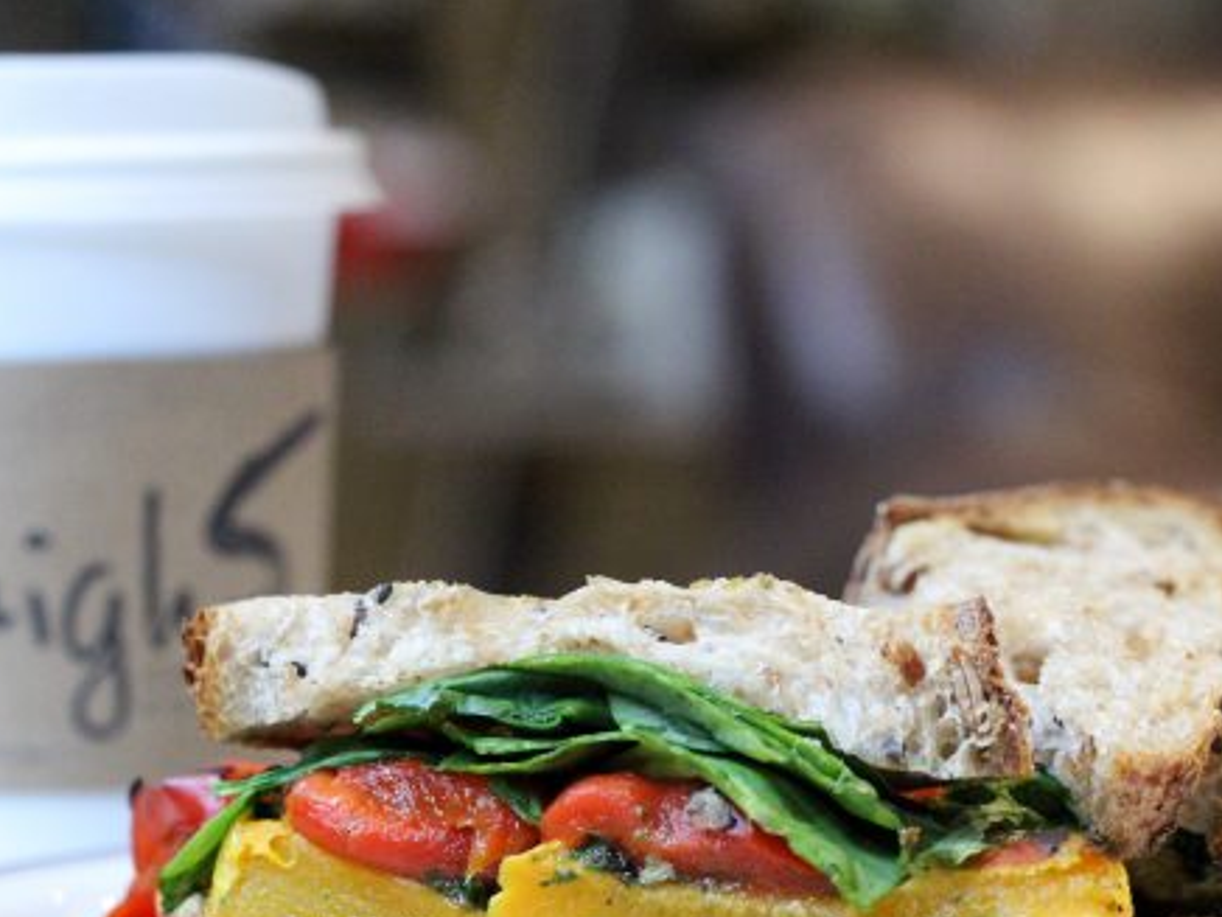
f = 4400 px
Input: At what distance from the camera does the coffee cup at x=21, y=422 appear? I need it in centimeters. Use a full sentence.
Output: Along the camera's viewing axis, the coffee cup at x=21, y=422 is 59.0 cm out.
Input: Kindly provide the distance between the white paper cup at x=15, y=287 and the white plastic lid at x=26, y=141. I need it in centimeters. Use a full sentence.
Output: The straight-line distance between the white paper cup at x=15, y=287 and the white plastic lid at x=26, y=141 is 2.0 cm.
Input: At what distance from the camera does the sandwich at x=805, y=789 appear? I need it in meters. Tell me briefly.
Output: The depth of the sandwich at x=805, y=789 is 0.447 m.
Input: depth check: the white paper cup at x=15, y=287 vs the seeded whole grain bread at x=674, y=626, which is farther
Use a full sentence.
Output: Seen from the camera, of the white paper cup at x=15, y=287 and the seeded whole grain bread at x=674, y=626 the further one is the white paper cup.
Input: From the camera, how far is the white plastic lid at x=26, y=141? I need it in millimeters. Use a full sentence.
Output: The z-distance from the camera to the white plastic lid at x=26, y=141 is 597 mm.
